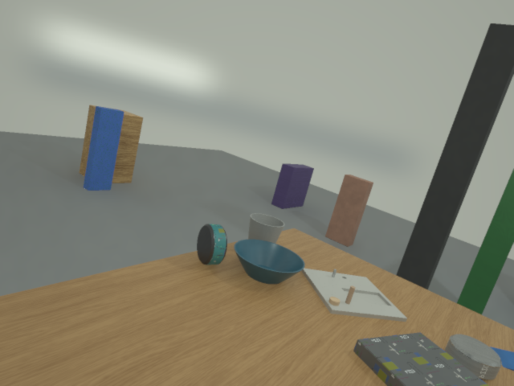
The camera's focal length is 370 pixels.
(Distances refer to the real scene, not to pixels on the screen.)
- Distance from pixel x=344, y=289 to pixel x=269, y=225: 0.224 m
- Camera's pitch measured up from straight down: 77°
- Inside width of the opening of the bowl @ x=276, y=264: 0.151 m
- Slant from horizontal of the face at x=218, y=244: 64°
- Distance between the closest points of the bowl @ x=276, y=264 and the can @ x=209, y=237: 0.020 m
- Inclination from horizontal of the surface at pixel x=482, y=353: 0°
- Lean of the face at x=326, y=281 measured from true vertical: 90°
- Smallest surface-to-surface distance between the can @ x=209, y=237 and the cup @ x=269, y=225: 0.116 m
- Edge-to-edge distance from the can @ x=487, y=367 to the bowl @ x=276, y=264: 0.293 m
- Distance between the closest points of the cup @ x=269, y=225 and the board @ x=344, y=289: 0.091 m
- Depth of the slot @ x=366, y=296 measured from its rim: 0.007 m
